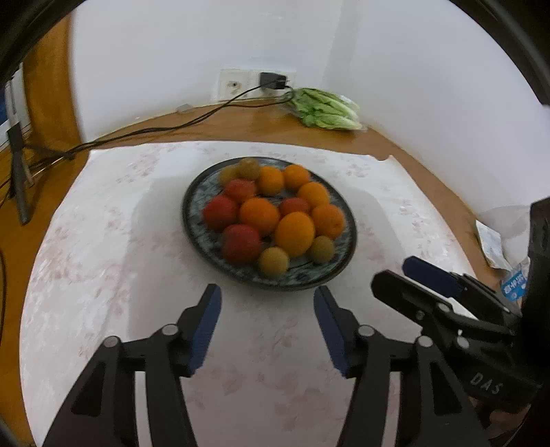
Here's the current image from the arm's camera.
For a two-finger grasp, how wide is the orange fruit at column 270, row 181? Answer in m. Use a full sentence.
The real width of the orange fruit at column 270, row 181 is roughly 0.029 metres.
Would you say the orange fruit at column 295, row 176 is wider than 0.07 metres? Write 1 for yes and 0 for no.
0
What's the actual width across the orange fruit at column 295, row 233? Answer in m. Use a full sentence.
The orange fruit at column 295, row 233 measures 0.031 metres across.
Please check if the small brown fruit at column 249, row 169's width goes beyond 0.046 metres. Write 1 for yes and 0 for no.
0
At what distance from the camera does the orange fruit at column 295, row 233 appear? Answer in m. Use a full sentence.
In this image, the depth of the orange fruit at column 295, row 233 is roughly 0.162 metres.
